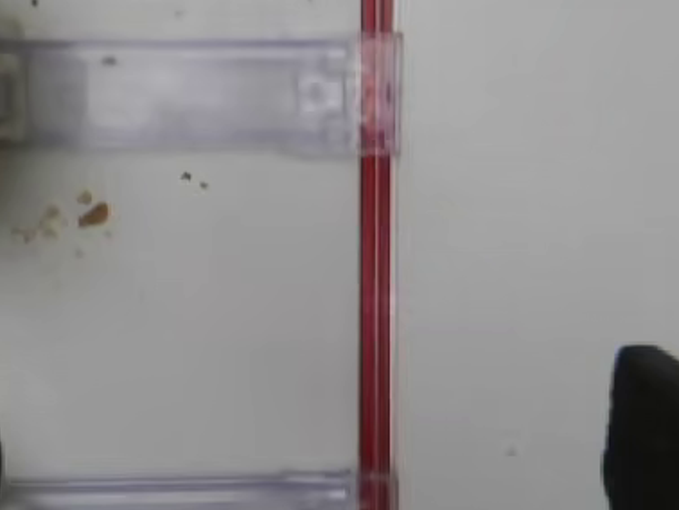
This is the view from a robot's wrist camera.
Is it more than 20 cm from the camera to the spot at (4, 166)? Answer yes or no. Yes
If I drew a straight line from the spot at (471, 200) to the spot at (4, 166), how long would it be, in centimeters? Approx. 14.6 cm
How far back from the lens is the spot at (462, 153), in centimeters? Approx. 27.5 cm
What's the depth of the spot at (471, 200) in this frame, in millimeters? Approx. 279 mm
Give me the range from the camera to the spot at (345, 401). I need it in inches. Approx. 11.5 in
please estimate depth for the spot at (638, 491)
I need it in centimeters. Approx. 11.4 cm
